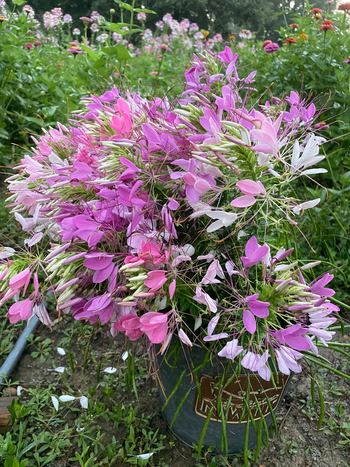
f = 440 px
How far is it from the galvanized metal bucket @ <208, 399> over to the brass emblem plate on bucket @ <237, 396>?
6.1 centimetres

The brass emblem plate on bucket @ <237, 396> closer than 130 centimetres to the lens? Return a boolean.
true

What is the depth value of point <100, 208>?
Maybe 65.3 centimetres.

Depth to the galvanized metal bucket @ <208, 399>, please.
About 85.4 centimetres.

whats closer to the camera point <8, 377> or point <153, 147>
Going with point <153, 147>.

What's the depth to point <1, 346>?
Estimated at 124.4 centimetres.

